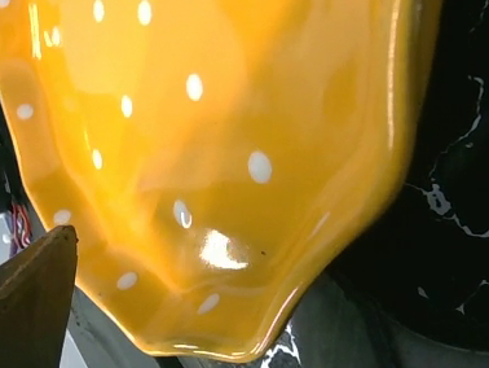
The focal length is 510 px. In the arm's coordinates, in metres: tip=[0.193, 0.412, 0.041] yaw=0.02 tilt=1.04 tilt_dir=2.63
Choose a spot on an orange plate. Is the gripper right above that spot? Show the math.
Orange plate: pixel (211, 23)
Where the gripper would land: (208, 226)
Gap right in the image ~ -0.008 m
Gap up in the image ~ 0.059 m
Image right, in the arm's axes = (cos(yaw), sin(yaw)) = (cos(0.02), sin(0.02)) = (1.000, 0.020)
Image up, in the arm's axes = (-sin(yaw), cos(yaw)) = (-0.020, 1.000)
Move = gap right * image right + gap up * image up = -0.008 * (1.000, 0.020) + 0.059 * (-0.020, 1.000) = (-0.009, 0.059) m
New position = tip + move = (0.193, 0.412) + (-0.009, 0.059) = (0.184, 0.471) m
Length of the move = sqrt((-0.009)**2 + 0.059**2) = 0.060 m
Lined up (within 0.02 m)? 0.060 >= 0.02, so no
